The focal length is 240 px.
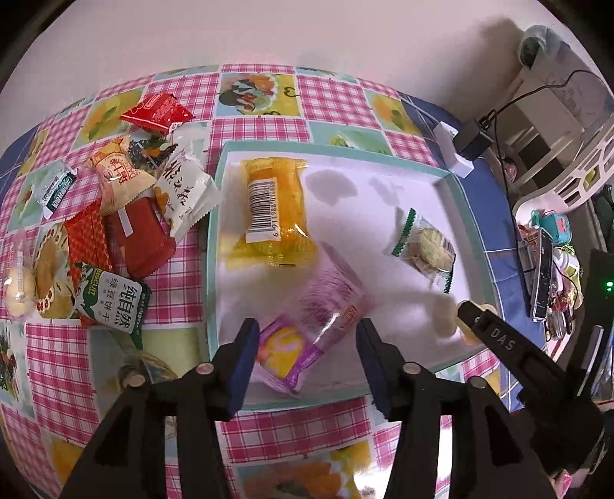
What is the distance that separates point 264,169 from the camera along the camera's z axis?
17.7 centimetres

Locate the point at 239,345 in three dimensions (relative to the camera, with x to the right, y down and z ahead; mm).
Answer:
(-28, 34, 92)

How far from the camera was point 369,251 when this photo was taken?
0.728ft

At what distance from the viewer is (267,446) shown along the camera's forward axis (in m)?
0.144

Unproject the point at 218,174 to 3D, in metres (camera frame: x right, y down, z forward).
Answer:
(-0.076, -0.077, 0.185)

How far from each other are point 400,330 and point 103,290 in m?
0.255

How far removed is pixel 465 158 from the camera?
305 millimetres

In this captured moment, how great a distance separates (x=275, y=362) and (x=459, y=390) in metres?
0.115

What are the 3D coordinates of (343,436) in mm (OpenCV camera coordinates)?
(32, 146, 159)

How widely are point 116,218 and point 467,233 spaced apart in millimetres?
385

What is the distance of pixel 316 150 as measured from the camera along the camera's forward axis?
0.744 feet

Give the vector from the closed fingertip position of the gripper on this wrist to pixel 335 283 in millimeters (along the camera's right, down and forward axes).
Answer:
(22, -20, 39)

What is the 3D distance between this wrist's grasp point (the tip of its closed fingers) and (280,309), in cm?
3.2

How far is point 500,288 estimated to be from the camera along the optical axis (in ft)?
0.855

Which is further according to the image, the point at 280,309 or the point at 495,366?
the point at 495,366

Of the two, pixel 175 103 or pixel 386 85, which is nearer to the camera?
pixel 175 103

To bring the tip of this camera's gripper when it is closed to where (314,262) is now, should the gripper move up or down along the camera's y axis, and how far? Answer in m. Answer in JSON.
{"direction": "up", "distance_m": 0.035}

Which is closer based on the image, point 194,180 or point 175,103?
point 194,180

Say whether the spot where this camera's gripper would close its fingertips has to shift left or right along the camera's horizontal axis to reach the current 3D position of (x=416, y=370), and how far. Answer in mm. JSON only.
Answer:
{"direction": "right", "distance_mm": 40}

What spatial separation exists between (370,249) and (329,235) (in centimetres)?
4.3

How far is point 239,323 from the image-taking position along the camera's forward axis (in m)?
0.174

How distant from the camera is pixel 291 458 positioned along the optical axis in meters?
0.143

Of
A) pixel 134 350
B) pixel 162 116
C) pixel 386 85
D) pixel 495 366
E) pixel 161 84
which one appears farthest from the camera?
pixel 386 85

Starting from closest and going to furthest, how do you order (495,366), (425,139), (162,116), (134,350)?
(134,350), (162,116), (495,366), (425,139)

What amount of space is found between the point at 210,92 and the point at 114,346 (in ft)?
1.110

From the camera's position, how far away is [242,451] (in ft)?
0.453

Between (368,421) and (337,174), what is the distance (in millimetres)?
251
